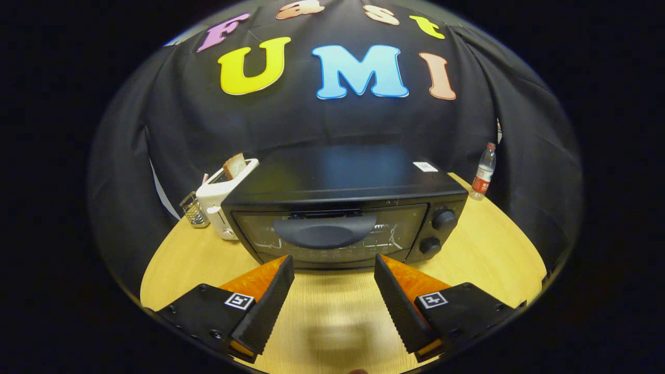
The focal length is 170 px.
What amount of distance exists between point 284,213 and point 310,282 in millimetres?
165

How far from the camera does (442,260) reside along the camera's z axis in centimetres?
25.6

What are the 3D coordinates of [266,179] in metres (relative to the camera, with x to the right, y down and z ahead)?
(-0.100, -0.023, 0.226)

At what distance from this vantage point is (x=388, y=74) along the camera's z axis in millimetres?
505

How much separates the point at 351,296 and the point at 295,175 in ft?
0.748

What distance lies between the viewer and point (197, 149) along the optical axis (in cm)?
57.1

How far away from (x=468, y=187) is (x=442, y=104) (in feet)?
1.513

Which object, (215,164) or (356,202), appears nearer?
(356,202)

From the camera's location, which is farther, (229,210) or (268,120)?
(268,120)

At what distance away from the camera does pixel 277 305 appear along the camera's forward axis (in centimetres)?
8.8

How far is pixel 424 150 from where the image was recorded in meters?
0.685

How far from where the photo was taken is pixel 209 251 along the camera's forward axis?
301mm

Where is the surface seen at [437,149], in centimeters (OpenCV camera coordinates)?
(48.0, -24.3, 68.4)

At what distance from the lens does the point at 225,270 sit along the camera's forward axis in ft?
0.845

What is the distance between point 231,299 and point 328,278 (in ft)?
0.729

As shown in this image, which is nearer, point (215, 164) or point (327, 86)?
point (327, 86)

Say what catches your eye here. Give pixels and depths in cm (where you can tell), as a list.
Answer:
- toaster oven (342, 207): 17.3 cm
- plastic bottle (483, 174)
- small wire rack (194, 209)
- white toaster (212, 195): 25.9 cm
- glass door (324, 255)
- wooden worktop (482, 249)

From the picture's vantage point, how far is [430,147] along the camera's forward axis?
0.678 m
